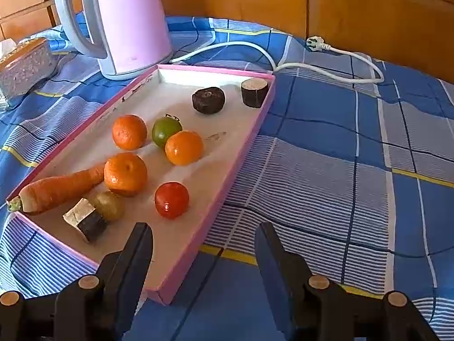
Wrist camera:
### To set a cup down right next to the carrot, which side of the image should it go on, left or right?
Left.

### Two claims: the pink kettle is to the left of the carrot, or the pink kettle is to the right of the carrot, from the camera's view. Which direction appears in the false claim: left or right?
Left.

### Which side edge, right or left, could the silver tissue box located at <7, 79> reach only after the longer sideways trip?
Right.

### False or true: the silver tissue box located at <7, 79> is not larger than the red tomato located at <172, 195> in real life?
False.

